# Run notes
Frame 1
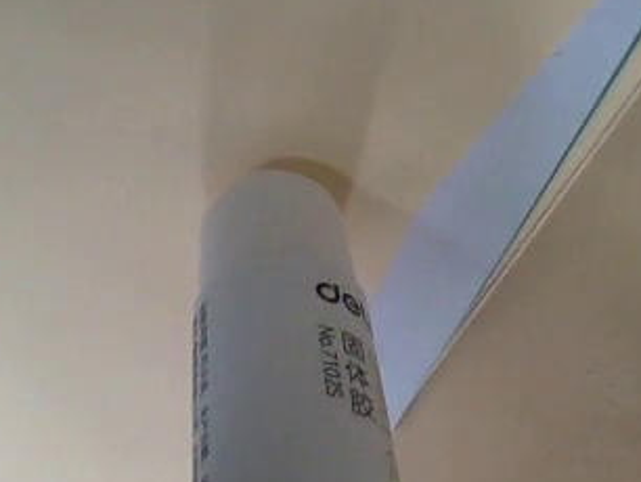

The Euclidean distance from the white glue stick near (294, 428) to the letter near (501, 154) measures 60 mm.
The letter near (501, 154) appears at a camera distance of 129 mm.
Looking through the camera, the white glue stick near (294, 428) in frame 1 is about 90 mm away.
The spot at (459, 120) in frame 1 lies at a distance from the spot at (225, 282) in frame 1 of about 44 mm.
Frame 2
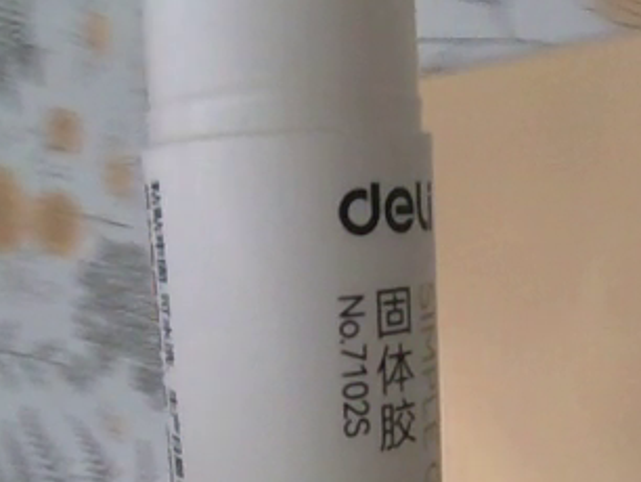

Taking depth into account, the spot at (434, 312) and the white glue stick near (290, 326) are 14 mm apart.
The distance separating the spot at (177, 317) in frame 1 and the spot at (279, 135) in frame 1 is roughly 38 mm.
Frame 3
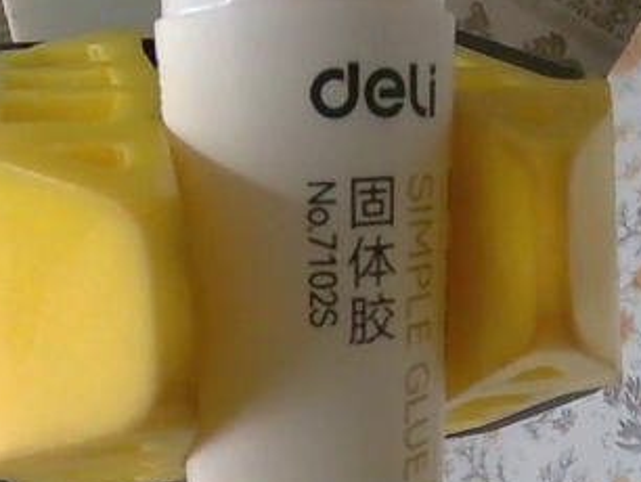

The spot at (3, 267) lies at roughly 60 mm from the camera.
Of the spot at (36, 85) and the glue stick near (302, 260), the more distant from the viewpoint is the spot at (36, 85).
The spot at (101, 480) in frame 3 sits 77 mm from the camera.
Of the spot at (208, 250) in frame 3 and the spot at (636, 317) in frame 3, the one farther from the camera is the spot at (636, 317) in frame 3.
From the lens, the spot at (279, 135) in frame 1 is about 132 mm away.
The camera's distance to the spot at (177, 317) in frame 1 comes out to 146 mm.
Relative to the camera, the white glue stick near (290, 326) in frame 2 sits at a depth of 62 mm.
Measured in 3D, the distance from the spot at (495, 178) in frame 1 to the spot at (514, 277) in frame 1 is 17 mm.
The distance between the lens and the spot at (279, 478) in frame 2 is 63 mm.
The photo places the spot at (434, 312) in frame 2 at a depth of 70 mm.
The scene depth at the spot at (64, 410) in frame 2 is 359 mm.
